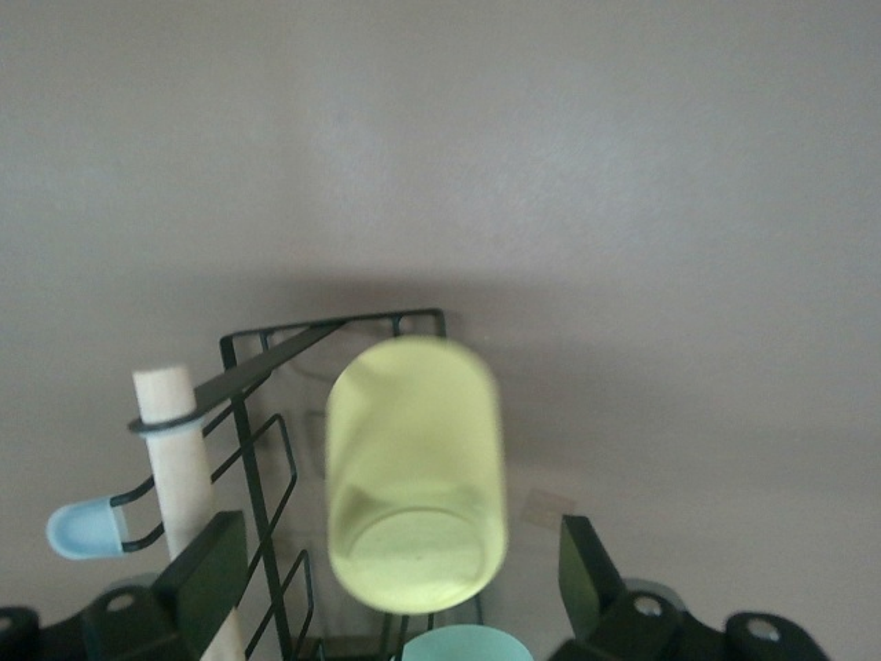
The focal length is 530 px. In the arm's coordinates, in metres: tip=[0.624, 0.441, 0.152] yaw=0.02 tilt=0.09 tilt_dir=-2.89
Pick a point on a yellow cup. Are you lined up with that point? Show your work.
Yellow cup: pixel (415, 482)
Going straight down, the gripper lands at: (408, 526)
Error right in the picture ≈ 0.002 m
Error up in the picture ≈ 0.013 m
Picture right, in the arm's axes = (cos(yaw), sin(yaw)) = (cos(0.02), sin(0.02)) = (1.000, 0.020)
Picture up, in the arm's axes = (-sin(yaw), cos(yaw)) = (-0.020, 1.000)
Move = error right × picture right + error up × picture up = 0.002 × (1.000, 0.020) + 0.013 × (-0.020, 1.000) = (0.002, 0.013) m
New position = tip + move = (0.624, 0.441) + (0.002, 0.013) = (0.626, 0.454) m
Distance to move = √(0.002² + 0.013²) = 0.013 m
Lined up (within 0.02 m)? 0.013 < 0.02, so yes
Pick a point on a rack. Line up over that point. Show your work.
Rack: pixel (245, 438)
Going straight down, the gripper lands at: (408, 526)
Error right in the picture ≈ -0.120 m
Error up in the picture ≈ -0.024 m, after correcting for the viewing angle (in raw pixels, the point is above the landing spot)
Picture right, in the arm's axes = (cos(yaw), sin(yaw)) = (cos(0.02), sin(0.02)) = (1.000, 0.020)
Picture up, in the arm's axes = (-sin(yaw), cos(yaw)) = (-0.020, 1.000)
Move = error right × picture right + error up × picture up = -0.120 × (1.000, 0.020) + (-0.024) × (-0.020, 1.000) = (-0.120, -0.026) m
New position = tip + move = (0.624, 0.441) + (-0.120, -0.026) = (0.504, 0.415) m
Distance to move = √((-0.120)² + (-0.026)²) = 0.123 m
Lined up already (within 0.02 m)? 0.123 ≥ 0.02, so no
